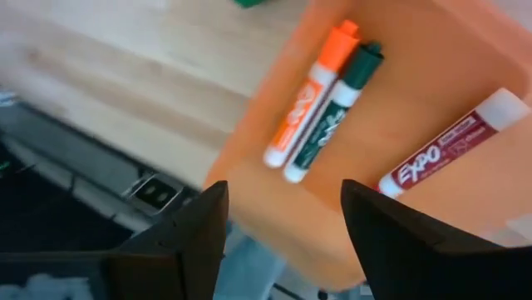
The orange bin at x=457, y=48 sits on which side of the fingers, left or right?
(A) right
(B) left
A
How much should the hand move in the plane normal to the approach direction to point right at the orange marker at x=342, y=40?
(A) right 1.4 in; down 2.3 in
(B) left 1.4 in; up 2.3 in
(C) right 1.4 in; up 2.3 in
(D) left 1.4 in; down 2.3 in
C
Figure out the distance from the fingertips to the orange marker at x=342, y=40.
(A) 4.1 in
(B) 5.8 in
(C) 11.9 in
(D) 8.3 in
A
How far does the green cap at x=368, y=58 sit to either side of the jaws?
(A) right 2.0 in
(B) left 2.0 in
A
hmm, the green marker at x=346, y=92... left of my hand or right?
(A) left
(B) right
B
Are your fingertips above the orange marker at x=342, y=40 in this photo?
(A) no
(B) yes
A
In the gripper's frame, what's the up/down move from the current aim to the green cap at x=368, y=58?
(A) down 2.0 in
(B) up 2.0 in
B
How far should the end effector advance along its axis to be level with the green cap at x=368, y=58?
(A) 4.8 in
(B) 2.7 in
B
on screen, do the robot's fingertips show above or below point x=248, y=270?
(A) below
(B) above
B
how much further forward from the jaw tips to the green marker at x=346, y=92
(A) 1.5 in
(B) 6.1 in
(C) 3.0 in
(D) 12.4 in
C
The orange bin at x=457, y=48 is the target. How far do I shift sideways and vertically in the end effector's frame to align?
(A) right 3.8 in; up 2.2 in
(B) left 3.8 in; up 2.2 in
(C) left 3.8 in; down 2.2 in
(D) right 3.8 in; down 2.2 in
A
